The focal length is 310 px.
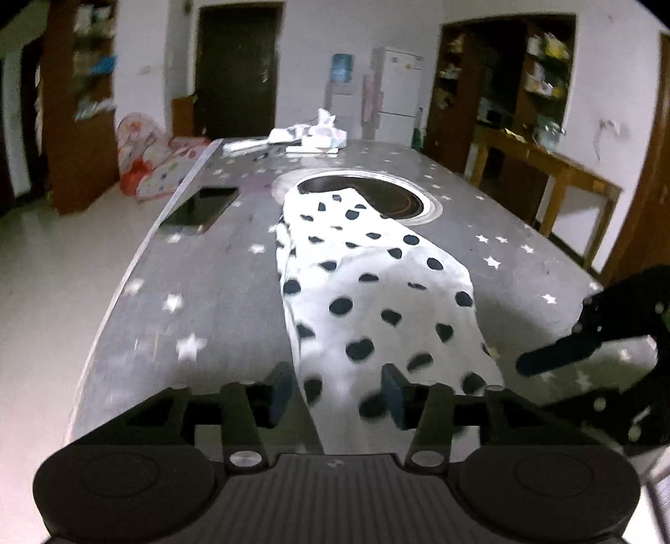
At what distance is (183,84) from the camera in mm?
2657

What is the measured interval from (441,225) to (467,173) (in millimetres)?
3670

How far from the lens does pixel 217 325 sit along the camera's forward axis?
9.42 inches

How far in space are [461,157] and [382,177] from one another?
3481mm

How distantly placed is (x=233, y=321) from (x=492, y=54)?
14.499 ft

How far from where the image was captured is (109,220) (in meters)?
1.76

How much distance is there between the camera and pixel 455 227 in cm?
43.2

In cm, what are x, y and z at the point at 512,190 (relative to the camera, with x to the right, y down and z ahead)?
(161.7, -95.4, 242.8)

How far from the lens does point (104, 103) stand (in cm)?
187.8

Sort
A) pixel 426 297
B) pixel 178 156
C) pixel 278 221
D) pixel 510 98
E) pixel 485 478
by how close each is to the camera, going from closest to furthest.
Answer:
pixel 485 478, pixel 426 297, pixel 278 221, pixel 178 156, pixel 510 98

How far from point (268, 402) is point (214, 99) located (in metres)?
4.19

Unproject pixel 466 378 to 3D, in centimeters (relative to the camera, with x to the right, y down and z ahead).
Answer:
(8.5, 5.6, 18.7)

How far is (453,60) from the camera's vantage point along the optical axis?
9.583 feet

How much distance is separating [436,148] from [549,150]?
2.40 meters

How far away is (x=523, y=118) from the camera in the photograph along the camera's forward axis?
2132mm

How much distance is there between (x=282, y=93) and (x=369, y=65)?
3.737ft

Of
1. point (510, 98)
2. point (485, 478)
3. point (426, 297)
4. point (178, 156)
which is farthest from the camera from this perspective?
point (510, 98)

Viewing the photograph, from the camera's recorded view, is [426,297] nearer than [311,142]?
Yes

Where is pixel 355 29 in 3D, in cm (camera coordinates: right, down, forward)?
(22.6, -321.7, 276.5)

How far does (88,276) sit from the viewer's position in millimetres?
1292

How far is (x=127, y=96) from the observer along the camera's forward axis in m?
2.05

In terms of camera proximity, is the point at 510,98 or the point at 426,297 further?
the point at 510,98

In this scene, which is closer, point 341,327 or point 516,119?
point 341,327
